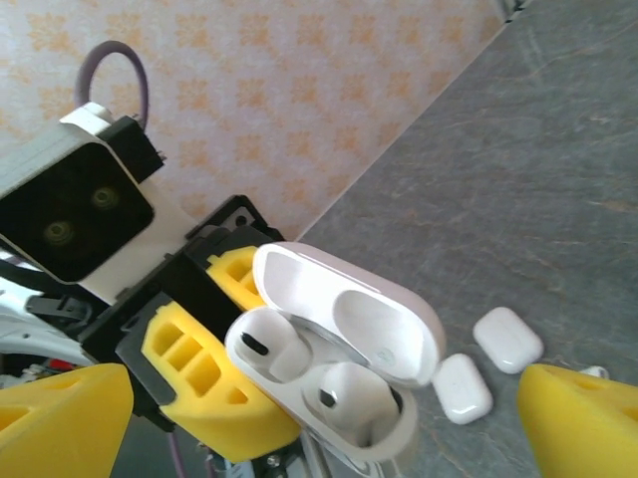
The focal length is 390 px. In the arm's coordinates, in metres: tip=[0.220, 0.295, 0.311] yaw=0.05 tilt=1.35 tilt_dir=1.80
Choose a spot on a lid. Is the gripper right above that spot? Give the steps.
Lid: pixel (380, 318)
Spot straight below the gripper: (324, 382)
Offset right in the picture ~ 0.018 m
Offset up in the picture ~ 0.010 m
Picture right, in the arm's axes = (cos(yaw), sin(yaw)) = (cos(0.05), sin(0.05)) = (0.999, 0.050)
Picture up, in the arm's axes = (-sin(yaw), cos(yaw)) = (-0.050, 0.999)
Move = offset right * picture right + offset up * picture up = 0.018 * (0.999, 0.050) + 0.010 * (-0.050, 0.999) = (0.017, 0.011) m
New position = tip + move = (0.220, 0.295) + (0.017, 0.011) = (0.237, 0.306) m
Length of the move = sqrt(0.017**2 + 0.011**2) = 0.02025 m
Lined up (within 0.02 m)? 0.02025 >= 0.02, so no
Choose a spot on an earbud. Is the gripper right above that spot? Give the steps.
Earbud: pixel (357, 403)
Spot straight below the gripper: (324, 382)
Offset right in the picture ~ 0.007 m
Offset up in the picture ~ -0.006 m
Picture right, in the arm's axes = (cos(yaw), sin(yaw)) = (cos(0.05), sin(0.05)) = (0.999, 0.050)
Picture up, in the arm's axes = (-sin(yaw), cos(yaw)) = (-0.050, 0.999)
Move = offset right * picture right + offset up * picture up = 0.007 * (0.999, 0.050) + (-0.006) * (-0.050, 0.999) = (0.007, -0.006) m
New position = tip + move = (0.220, 0.295) + (0.007, -0.006) = (0.227, 0.289) m
Length of the move = sqrt(0.007**2 + (-0.006)**2) = 0.009 m
Lined up (within 0.02 m)? 0.009 < 0.02, so yes
